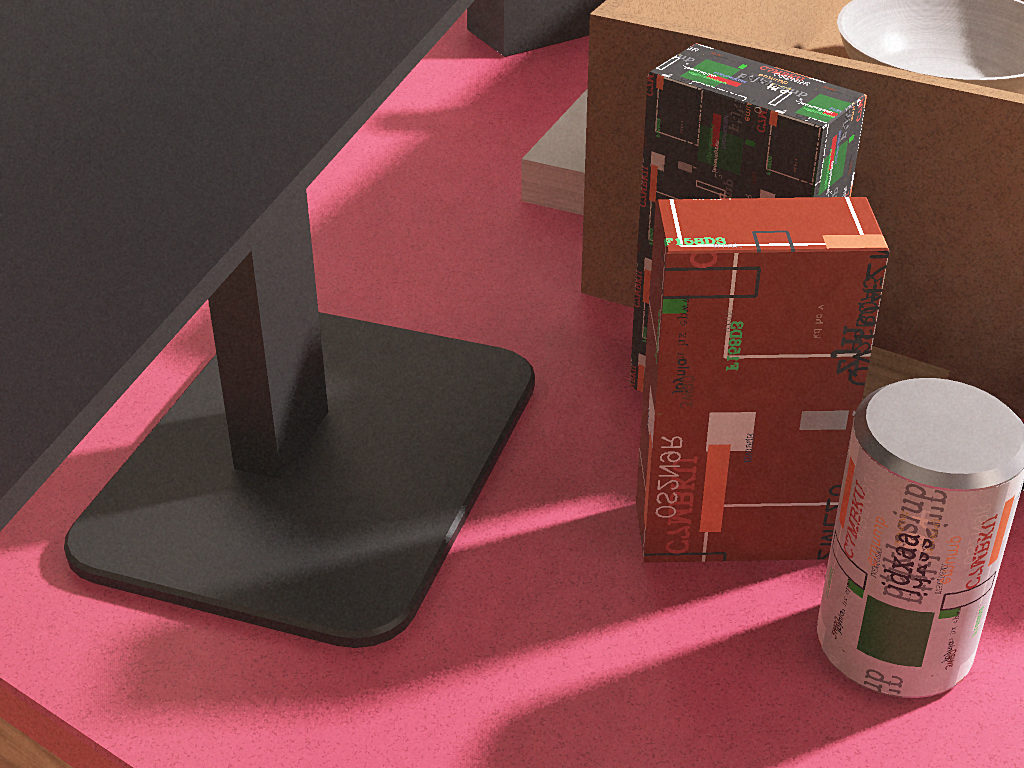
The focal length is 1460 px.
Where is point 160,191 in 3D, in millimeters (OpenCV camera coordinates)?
(-125, -68, 521)

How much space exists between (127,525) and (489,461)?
0.173 meters

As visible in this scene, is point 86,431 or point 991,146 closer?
point 86,431

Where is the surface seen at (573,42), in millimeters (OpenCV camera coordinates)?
(47, -261, 1120)

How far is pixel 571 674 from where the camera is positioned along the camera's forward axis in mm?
616

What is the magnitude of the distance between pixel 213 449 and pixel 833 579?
0.307 metres

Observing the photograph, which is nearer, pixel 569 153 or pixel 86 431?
pixel 86 431

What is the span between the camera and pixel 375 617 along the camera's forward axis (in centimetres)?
62.9

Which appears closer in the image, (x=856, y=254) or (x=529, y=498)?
(x=856, y=254)

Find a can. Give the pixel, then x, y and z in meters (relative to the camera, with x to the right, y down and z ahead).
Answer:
(919, 535), at (0.153, 0.057, 0.548)

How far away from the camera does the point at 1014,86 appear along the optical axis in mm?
966

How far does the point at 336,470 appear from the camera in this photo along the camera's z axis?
0.706 m

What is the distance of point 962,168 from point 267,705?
403 millimetres

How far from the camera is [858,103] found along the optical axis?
0.643m

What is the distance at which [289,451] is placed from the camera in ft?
2.309

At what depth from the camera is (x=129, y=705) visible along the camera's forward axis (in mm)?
604

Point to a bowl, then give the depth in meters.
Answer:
[940,38], 1.080 meters

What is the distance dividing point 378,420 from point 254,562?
112mm

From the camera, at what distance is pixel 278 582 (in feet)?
2.119
